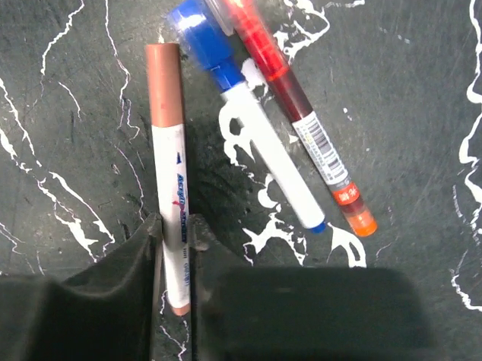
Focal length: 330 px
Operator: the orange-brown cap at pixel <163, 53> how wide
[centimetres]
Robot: 1.2 centimetres
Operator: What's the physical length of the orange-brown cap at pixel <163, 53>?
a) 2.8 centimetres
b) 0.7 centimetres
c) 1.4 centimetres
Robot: a
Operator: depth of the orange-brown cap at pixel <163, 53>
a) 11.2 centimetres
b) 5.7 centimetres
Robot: a
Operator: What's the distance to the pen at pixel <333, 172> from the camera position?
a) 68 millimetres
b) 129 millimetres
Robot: b
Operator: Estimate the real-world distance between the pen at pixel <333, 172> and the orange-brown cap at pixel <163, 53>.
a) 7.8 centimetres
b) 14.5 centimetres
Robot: a
